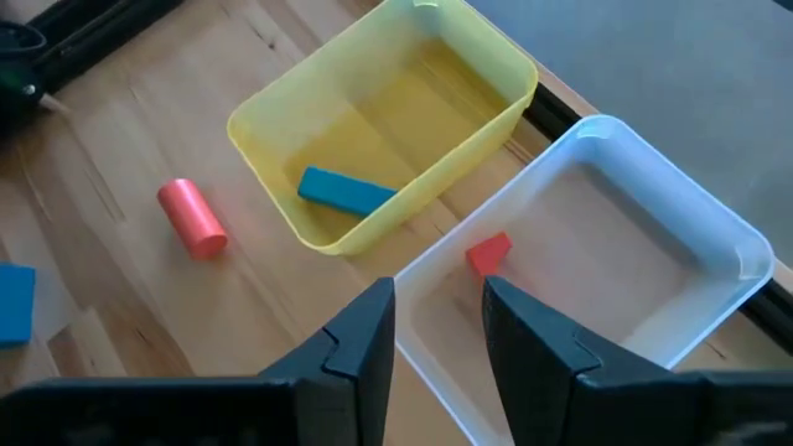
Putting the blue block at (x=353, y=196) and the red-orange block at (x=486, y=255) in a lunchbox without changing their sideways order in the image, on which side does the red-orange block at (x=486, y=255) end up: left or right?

right

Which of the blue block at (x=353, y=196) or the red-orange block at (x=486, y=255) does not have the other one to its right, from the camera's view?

the red-orange block

